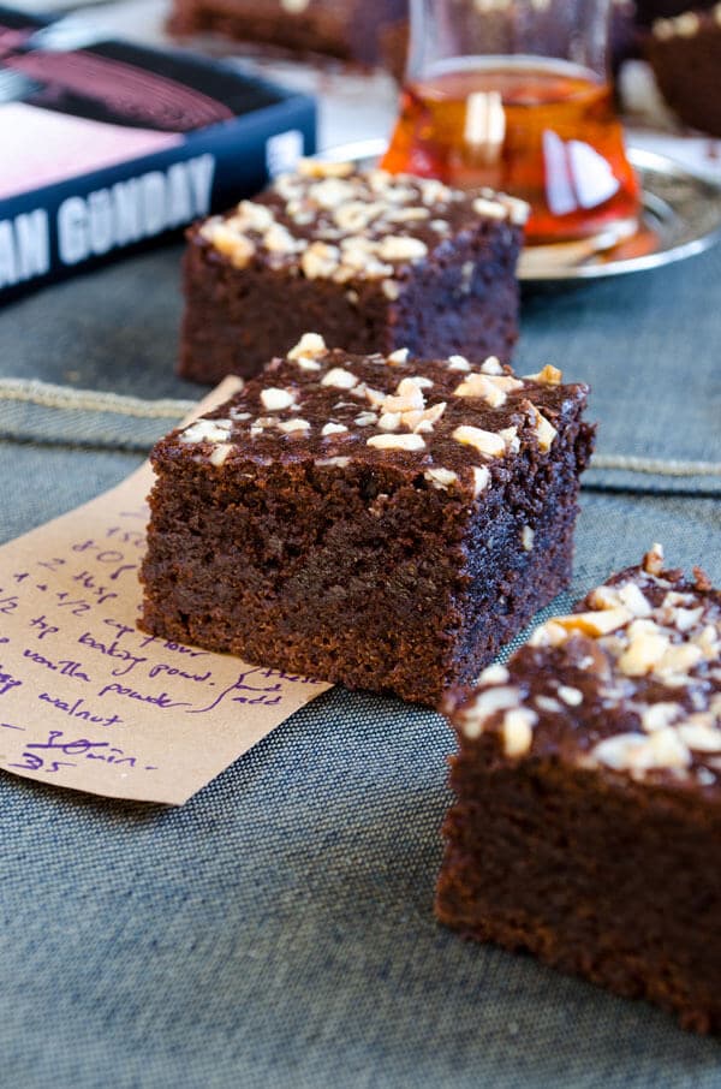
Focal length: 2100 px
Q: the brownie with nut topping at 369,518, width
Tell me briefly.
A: 5.9 centimetres, roughly.
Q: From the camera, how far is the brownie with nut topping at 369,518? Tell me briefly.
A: Estimated at 32.1 centimetres.
